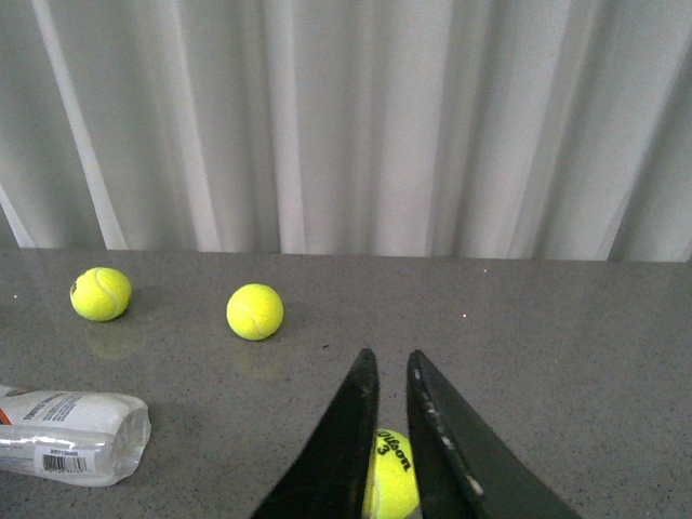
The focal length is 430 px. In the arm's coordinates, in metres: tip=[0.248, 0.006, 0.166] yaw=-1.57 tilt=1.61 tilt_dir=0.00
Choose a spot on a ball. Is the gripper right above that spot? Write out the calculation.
Ball: at (255, 307)
Spot straight below the gripper: below the image
Gap right in the image ≈ -0.116 m
Gap up in the image ≈ 0.338 m
Image right, in the arm's axes = (cos(yaw), sin(yaw)) = (cos(-1.57), sin(-1.57)) = (0.001, -1.000)
Image up, in the arm's axes = (-sin(yaw), cos(yaw)) = (1.000, 0.001)
Move = gap right × image right + gap up × image up = -0.116 × (0.001, -1.000) + 0.338 × (1.000, 0.001) = (0.338, 0.116) m
Goal = tip + move = (0.248, 0.006) + (0.338, 0.116) = (0.586, 0.122) m
Length of the move = √(0.338² + 0.116²) = 0.357 m
Lined up (within 0.02 m)? 0.357 ≥ 0.02, so no
